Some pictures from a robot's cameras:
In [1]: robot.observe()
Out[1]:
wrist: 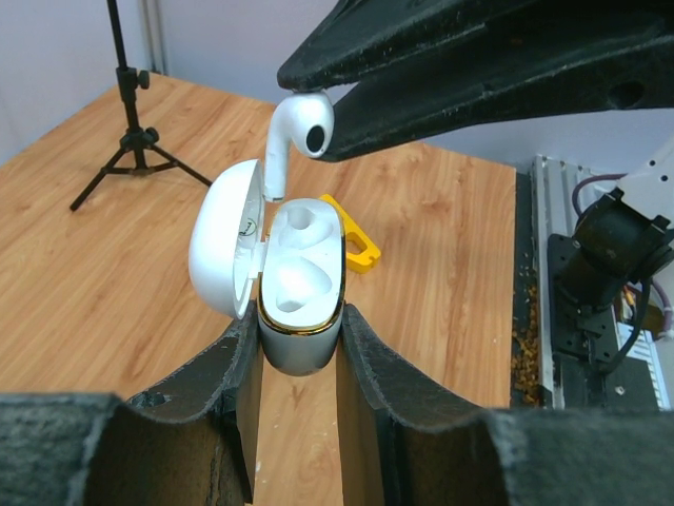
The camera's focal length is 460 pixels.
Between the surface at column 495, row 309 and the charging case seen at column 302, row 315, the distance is 0.484 metres.
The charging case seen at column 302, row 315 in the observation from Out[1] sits 0.112 metres from the camera.
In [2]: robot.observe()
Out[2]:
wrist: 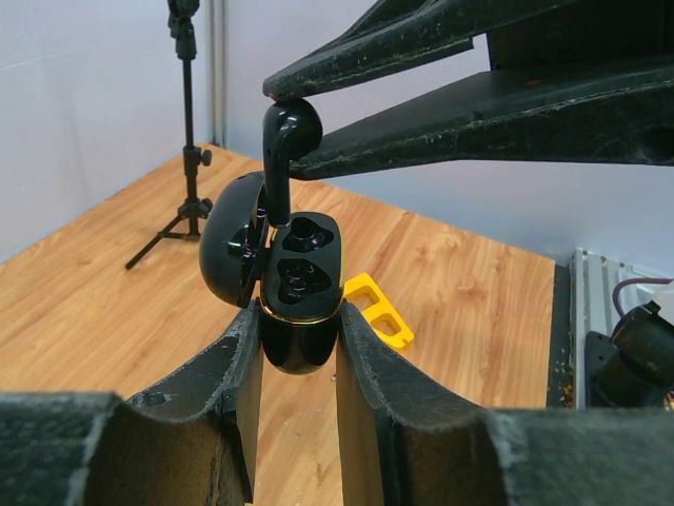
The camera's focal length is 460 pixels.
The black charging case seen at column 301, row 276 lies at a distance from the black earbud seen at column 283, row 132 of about 0.039 metres.
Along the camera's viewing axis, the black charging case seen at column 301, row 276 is 0.125 metres out.
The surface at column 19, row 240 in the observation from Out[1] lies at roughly 0.516 metres from the camera.
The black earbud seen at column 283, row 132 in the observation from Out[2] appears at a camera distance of 0.108 metres.
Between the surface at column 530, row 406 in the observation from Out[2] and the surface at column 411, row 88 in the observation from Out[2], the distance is 0.514 metres.
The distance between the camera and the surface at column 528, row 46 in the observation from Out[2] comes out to 0.128 metres.
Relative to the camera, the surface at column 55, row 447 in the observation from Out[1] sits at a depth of 0.031 metres.
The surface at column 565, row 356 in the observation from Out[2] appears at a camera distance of 0.630 metres.
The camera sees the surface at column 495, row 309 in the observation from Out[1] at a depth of 0.552 metres.
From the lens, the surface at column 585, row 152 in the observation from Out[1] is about 0.785 metres away.
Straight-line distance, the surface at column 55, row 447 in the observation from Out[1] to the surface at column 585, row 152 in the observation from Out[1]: 0.888 metres.
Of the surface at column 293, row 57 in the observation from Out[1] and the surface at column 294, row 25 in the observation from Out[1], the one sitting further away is the surface at column 294, row 25 in the observation from Out[1].
